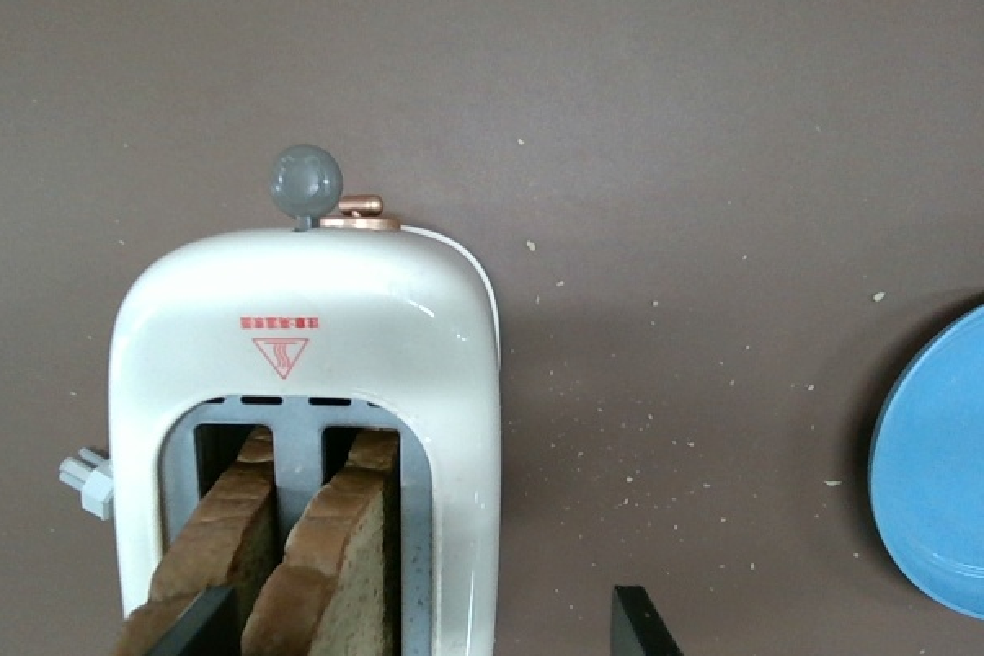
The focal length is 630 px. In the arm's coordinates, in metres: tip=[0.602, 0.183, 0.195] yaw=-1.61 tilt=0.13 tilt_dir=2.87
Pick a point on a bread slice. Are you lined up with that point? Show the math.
Bread slice: at (319, 640)
Spot straight below the gripper: (438, 525)
Offset right in the image ~ -0.026 m
Offset up in the image ~ -0.004 m
Image right, in the arm's axes = (cos(yaw), sin(yaw)) = (cos(-1.61), sin(-1.61)) = (-0.039, -0.999)
Image up, in the arm's axes = (-sin(yaw), cos(yaw)) = (0.999, -0.039)
Move = offset right * image right + offset up * image up = -0.026 * (-0.039, -0.999) + (-0.004) * (0.999, -0.039) = (-0.003, 0.026) m
Goal = tip + move = (0.602, 0.183) + (-0.003, 0.026) = (0.599, 0.209) m
Distance to move = sqrt((-0.003)**2 + 0.026**2) = 0.026 m
Lined up (within 0.02 m)? 0.026 >= 0.02, so no
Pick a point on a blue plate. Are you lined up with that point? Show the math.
Blue plate: at (927, 447)
Spot straight below the gripper: (438, 525)
Offset right in the image ~ 0.268 m
Offset up in the image ~ -0.036 m (as if seen from straight overhead; perspective puts the point's pixel above the landing spot)
Image right, in the arm's axes = (cos(yaw), sin(yaw)) = (cos(-1.61), sin(-1.61)) = (-0.039, -0.999)
Image up, in the arm's axes = (-sin(yaw), cos(yaw)) = (0.999, -0.039)
Move = offset right * image right + offset up * image up = 0.268 * (-0.039, -0.999) + (-0.036) * (0.999, -0.039) = (-0.046, -0.266) m
Goal = tip + move = (0.602, 0.183) + (-0.046, -0.266) = (0.556, -0.083) m
Distance to move = sqrt((-0.046)**2 + (-0.266)**2) = 0.270 m
Lined up (within 0.02 m)? 0.270 >= 0.02, so no
